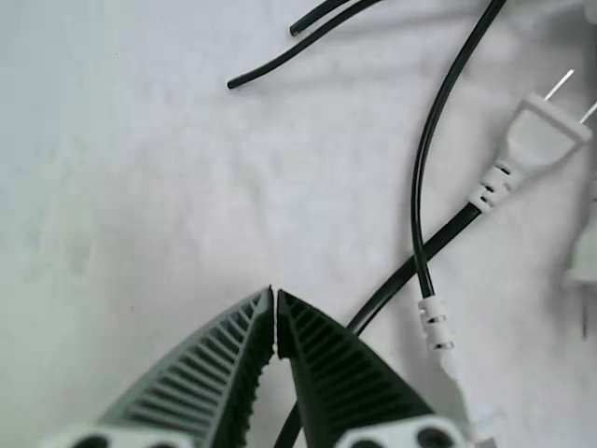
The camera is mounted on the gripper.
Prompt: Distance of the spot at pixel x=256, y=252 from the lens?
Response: ~6.7 inches

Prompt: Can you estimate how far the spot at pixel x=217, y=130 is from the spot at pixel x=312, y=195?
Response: ~2.2 inches

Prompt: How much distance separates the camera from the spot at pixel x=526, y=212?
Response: ~5.6 inches

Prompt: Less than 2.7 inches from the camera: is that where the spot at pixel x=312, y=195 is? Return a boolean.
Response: false

